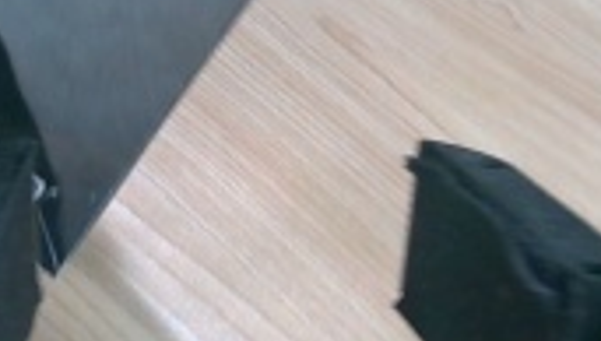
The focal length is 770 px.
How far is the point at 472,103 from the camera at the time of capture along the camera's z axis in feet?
0.865

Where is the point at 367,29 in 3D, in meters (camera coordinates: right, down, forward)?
(0.022, -0.049, 0.271)

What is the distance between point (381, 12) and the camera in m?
0.279

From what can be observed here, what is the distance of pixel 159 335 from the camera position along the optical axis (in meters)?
0.189

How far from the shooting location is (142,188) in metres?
0.212

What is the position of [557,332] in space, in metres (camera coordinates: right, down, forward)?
(0.023, 0.015, 0.078)

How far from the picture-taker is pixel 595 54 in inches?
11.54

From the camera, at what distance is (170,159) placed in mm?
220

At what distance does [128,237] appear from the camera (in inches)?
7.95

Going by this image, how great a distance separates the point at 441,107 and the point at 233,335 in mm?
108

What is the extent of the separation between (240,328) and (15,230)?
0.118 meters

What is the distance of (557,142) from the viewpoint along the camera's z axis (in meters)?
0.263

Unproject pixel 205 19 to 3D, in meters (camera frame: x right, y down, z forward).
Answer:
(-0.016, -0.025, 0.125)

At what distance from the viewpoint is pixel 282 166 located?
22.9 centimetres

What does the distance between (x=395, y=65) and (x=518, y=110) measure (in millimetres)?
42
